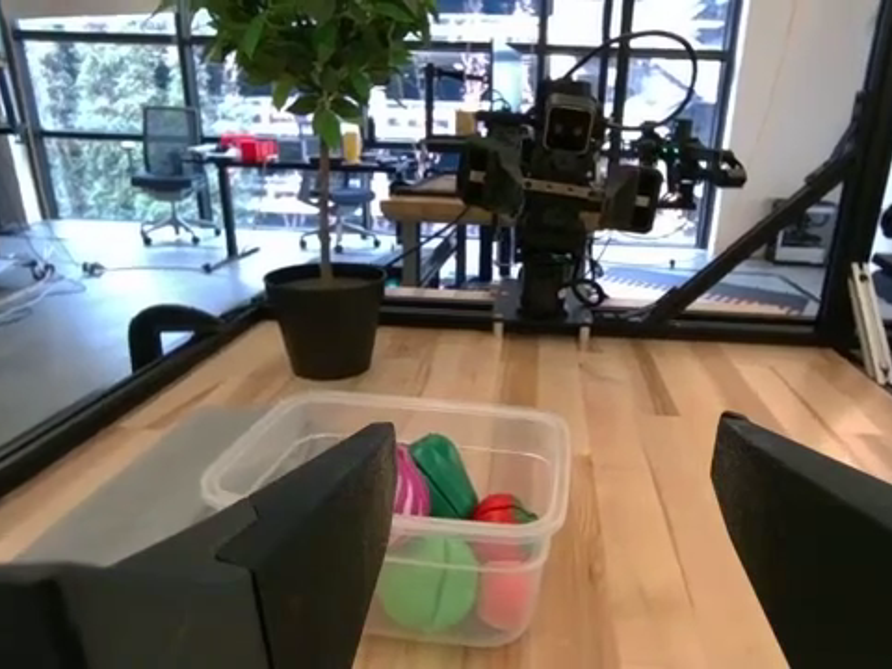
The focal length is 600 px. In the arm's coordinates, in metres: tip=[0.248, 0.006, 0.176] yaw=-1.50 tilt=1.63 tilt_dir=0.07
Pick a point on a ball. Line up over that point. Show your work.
Ball: pixel (428, 588)
Going straight down, the gripper lands: below the picture
Error right in the picture ≈ -0.034 m
Error up in the picture ≈ 0.135 m
Picture right, in the arm's axes = (cos(yaw), sin(yaw)) = (cos(-1.50), sin(-1.50)) = (0.071, -0.997)
Picture up, in the arm's axes = (-sin(yaw), cos(yaw)) = (0.997, 0.071)
Move = error right × picture right + error up × picture up = -0.034 × (0.071, -0.997) + 0.135 × (0.997, 0.071) = (0.132, 0.043) m
Goal = tip + move = (0.248, 0.006) + (0.132, 0.043) = (0.380, 0.049) m
Length of the move = √(0.132² + 0.043²) = 0.139 m
Lined up before moving (within 0.02 m)? 0.139 ≥ 0.02, so no
